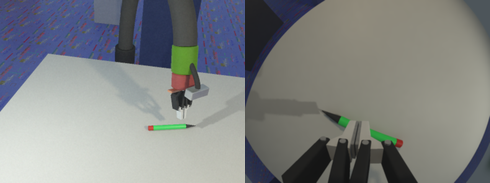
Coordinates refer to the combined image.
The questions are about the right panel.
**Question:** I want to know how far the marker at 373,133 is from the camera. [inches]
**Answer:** 6 inches

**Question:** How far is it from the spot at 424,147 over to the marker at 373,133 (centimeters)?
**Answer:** 13 centimeters

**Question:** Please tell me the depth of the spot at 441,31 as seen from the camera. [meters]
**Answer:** 0.19 meters

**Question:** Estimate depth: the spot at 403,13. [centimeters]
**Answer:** 18 centimeters

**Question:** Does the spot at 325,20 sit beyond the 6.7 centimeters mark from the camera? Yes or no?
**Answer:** Yes

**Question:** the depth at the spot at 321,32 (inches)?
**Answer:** 6 inches

